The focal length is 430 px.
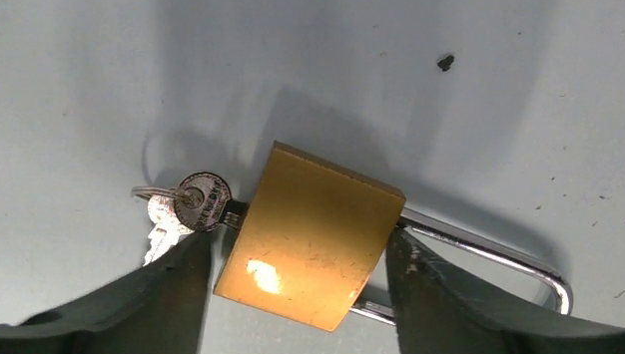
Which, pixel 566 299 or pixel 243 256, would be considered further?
pixel 566 299

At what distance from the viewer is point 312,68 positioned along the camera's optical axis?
0.13m

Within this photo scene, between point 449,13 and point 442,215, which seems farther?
point 442,215

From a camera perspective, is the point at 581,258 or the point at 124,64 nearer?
the point at 124,64

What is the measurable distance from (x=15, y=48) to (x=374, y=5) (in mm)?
108

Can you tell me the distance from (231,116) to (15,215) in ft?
0.28

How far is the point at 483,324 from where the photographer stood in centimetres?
7.0

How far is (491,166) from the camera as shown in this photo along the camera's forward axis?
14.4 centimetres

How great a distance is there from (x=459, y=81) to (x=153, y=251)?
0.390 feet

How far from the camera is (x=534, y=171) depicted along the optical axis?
0.14m

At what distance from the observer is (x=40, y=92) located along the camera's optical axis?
0.434 feet

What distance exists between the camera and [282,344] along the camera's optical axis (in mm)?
170

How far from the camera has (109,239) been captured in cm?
15.1

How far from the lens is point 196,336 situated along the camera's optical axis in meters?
0.12

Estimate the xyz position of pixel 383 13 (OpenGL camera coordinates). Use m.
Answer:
(0.021, 0.048, -0.126)

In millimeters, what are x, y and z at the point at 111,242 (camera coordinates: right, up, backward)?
(-72, -24, -152)

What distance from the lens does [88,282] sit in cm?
15.8

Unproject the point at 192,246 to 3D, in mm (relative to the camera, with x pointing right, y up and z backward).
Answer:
(-35, -20, -123)

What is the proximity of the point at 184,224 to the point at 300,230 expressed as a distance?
0.04 meters

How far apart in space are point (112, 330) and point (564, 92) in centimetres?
14.0
